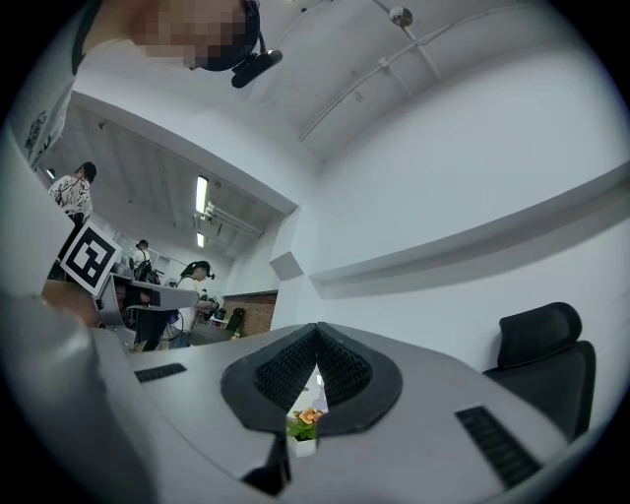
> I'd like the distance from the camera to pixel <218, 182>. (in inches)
Looks like 84.1in.
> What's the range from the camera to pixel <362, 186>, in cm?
102.1cm.
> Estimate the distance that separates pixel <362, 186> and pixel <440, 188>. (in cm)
About 56.4cm, straight-line.
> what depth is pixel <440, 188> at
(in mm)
Approximately 544mm.
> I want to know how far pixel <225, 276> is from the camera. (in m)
It's roughly 5.766m from the lens.
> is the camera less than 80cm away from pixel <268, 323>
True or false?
false
